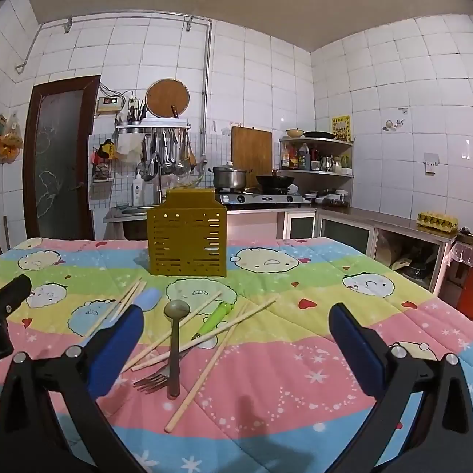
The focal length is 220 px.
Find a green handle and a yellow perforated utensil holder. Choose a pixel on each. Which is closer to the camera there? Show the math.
Green handle: pixel (223, 309), depth ≈ 29.8 cm
Yellow perforated utensil holder: pixel (186, 229), depth ≈ 40.8 cm
Compare the depths: 29.8 < 40.8
Answer: green handle
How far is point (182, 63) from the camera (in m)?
1.49
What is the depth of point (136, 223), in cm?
122.5
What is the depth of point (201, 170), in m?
1.77
